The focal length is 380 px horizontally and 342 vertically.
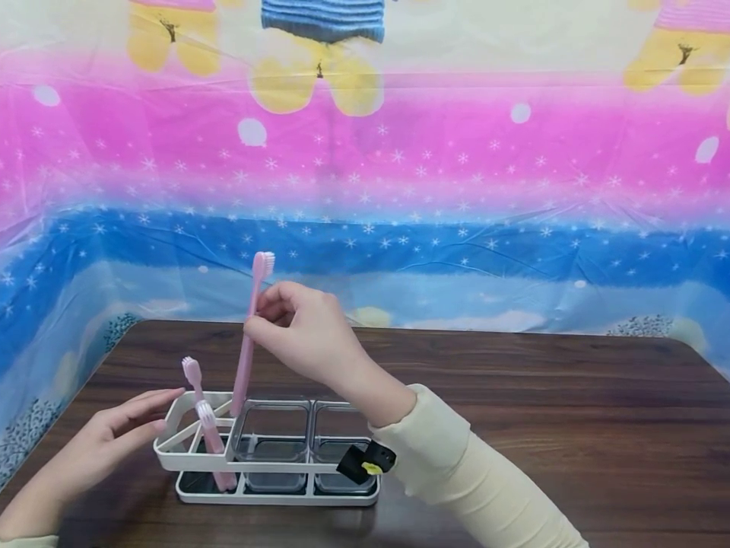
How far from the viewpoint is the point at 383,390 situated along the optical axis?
0.289 m

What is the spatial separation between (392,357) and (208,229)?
36.7cm

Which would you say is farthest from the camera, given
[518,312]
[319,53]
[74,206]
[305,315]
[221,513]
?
[518,312]

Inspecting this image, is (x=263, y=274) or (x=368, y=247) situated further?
(x=368, y=247)

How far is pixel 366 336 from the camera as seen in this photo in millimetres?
662

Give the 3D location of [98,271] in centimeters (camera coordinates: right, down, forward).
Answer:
(-43.7, -0.5, 60.7)

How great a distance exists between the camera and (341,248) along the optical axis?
1.982ft

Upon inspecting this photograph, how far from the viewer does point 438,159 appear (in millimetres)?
553

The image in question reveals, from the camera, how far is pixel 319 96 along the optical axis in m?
0.486

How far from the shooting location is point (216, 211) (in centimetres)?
55.9

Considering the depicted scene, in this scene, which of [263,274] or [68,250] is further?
[68,250]

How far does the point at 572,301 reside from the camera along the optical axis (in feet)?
2.221

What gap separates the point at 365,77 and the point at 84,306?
0.567 meters

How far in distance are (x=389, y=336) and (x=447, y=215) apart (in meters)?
0.249

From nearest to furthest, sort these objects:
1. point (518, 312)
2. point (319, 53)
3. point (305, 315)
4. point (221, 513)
point (305, 315)
point (221, 513)
point (319, 53)
point (518, 312)

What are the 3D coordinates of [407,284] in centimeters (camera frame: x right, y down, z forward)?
(7.1, 2.1, 65.2)

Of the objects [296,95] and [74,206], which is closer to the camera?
[296,95]

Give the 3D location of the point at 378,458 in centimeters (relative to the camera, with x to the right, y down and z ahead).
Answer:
(1.0, 15.9, 29.4)

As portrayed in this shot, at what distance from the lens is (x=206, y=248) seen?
0.600 meters

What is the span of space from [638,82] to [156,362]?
2.656 feet

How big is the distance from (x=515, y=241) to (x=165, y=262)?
0.575 m

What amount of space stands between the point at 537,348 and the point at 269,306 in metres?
0.524

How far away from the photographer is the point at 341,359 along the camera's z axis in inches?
11.38
